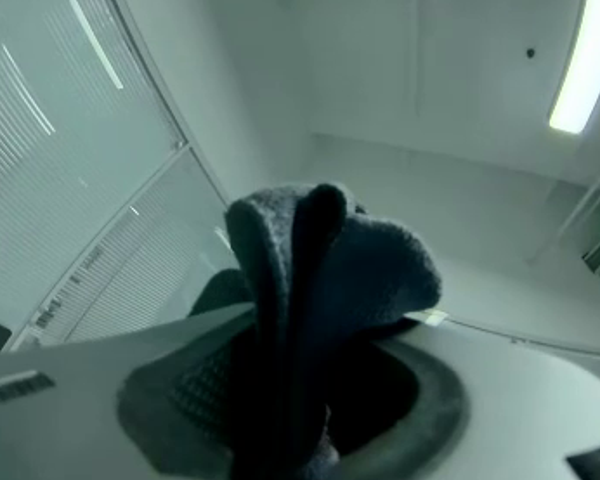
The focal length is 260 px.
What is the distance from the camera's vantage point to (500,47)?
3.906 ft

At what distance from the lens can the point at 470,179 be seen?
2.108 meters

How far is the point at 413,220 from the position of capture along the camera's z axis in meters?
2.170

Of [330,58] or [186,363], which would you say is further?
[330,58]

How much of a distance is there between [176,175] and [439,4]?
2037 mm

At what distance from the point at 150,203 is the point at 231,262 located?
3.263 ft

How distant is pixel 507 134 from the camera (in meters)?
1.699

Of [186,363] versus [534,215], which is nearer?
[186,363]

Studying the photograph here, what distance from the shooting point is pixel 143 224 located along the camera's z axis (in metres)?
1.390

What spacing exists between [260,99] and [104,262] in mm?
1549

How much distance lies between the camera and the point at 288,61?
1.885 meters

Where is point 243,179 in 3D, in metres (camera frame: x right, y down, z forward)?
(-0.443, -0.466, 1.984)

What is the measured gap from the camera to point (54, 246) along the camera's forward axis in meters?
0.990

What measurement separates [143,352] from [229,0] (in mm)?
1926

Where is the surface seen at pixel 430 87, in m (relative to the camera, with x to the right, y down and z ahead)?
(1.050, -1.147, 1.696)

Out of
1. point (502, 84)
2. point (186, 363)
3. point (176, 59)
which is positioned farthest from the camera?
point (502, 84)

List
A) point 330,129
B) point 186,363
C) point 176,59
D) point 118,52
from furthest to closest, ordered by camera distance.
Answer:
point 330,129 > point 176,59 > point 118,52 > point 186,363

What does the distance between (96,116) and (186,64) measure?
0.587 m

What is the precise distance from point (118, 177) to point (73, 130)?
0.332 meters

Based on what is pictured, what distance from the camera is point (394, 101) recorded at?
195.4 centimetres

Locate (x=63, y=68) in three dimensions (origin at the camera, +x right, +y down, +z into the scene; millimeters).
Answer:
(-1012, -658, 710)

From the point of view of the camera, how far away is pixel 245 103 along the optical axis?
1687 millimetres
